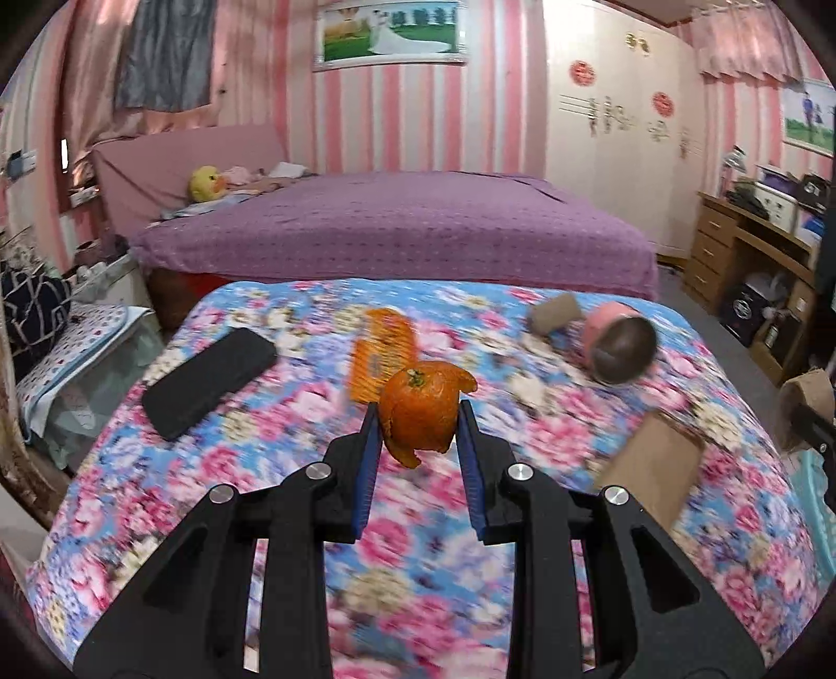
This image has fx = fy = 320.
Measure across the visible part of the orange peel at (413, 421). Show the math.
True size ≈ 4.1 cm
Edge pixels: (395, 460), (442, 360)
Size in pixels = √((442 − 395)² + (460 − 360)²) = 110 px
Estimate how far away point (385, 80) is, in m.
2.13
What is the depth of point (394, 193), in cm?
126.0
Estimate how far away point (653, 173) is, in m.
1.80
